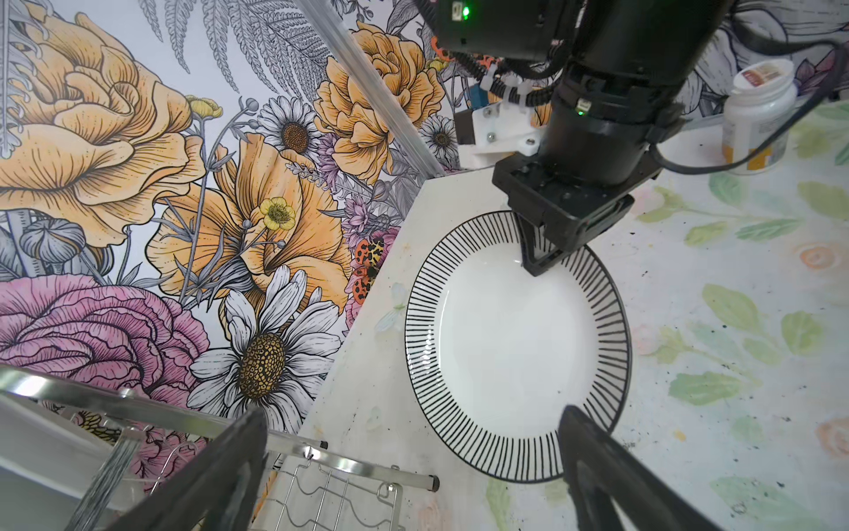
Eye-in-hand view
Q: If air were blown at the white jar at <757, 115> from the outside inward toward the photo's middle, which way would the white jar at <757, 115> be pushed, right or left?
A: Left
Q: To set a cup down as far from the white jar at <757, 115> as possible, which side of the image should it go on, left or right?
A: Left
